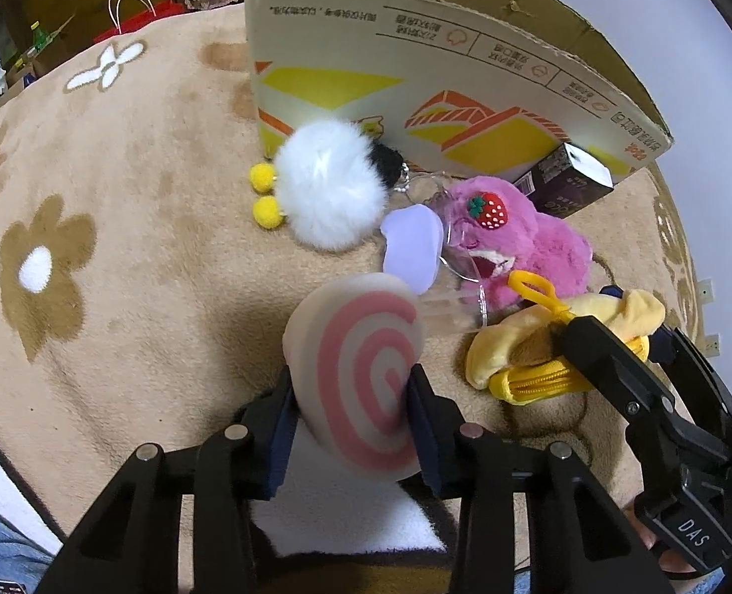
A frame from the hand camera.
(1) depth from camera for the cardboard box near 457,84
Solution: approximately 10.2 cm
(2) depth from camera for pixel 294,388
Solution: approximately 9.4 cm
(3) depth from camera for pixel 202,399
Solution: approximately 12.6 cm
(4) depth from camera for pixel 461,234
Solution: approximately 14.3 cm
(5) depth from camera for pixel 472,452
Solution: approximately 6.9 cm
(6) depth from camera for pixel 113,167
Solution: approximately 13.6 cm
